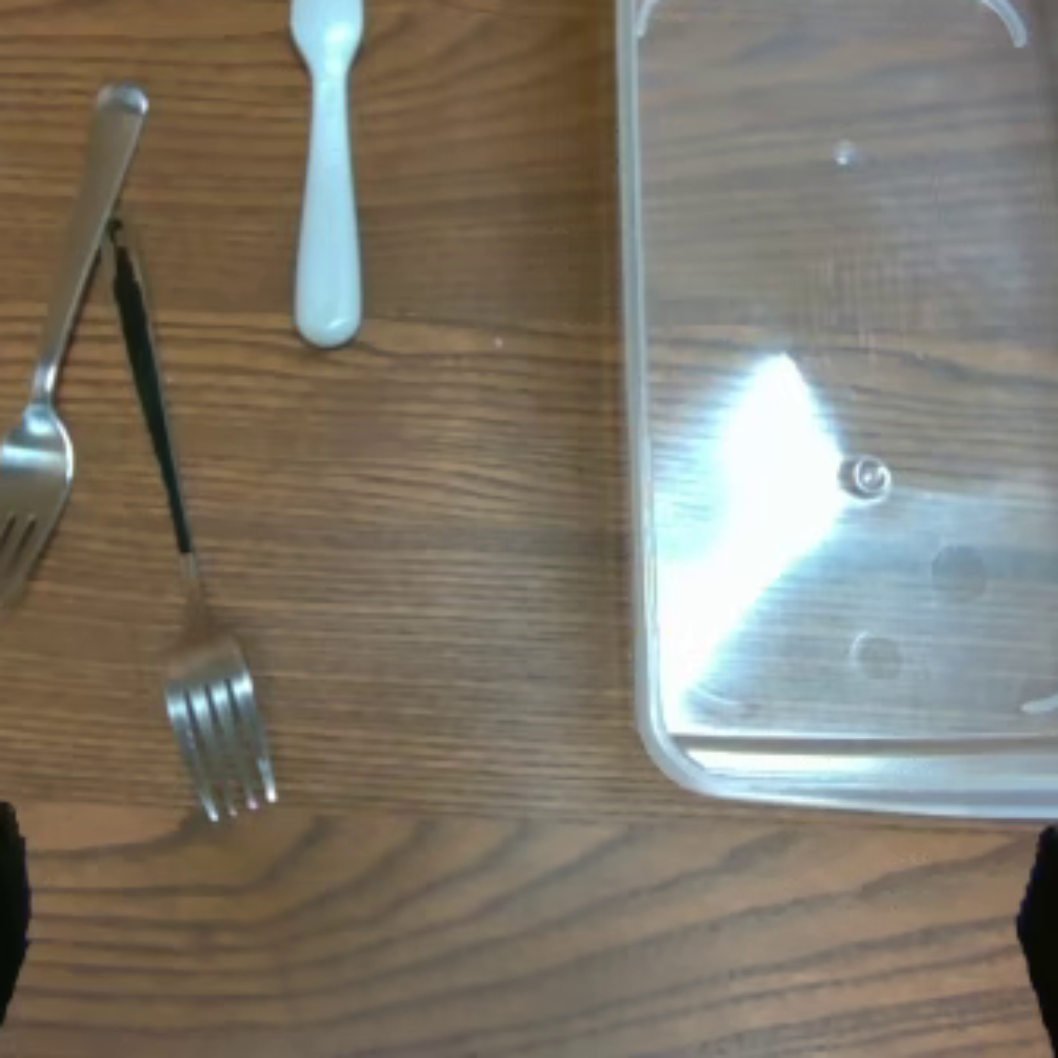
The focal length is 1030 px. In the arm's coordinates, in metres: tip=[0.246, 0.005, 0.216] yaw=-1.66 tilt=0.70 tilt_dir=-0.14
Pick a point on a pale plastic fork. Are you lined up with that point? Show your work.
Pale plastic fork: at (326, 11)
Where the gripper would land, going straight down: (491, 783)
Gap right in the picture ≈ -0.065 m
Gap up in the picture ≈ 0.268 m
Picture right, in the arm's axes = (cos(yaw), sin(yaw)) = (cos(-1.66), sin(-1.66)) = (-0.089, -0.996)
Picture up, in the arm's axes = (-sin(yaw), cos(yaw)) = (0.996, -0.089)
Move = gap right * picture right + gap up * picture up = -0.065 * (-0.089, -0.996) + 0.268 * (0.996, -0.089) = (0.273, 0.041) m
Target = tip + move = (0.246, 0.005) + (0.273, 0.041) = (0.519, 0.046) m
Distance to move = sqrt(0.273^2 + 0.041^2) = 0.276 m
Lined up (within 0.02 m)? 0.276 >= 0.02, so no
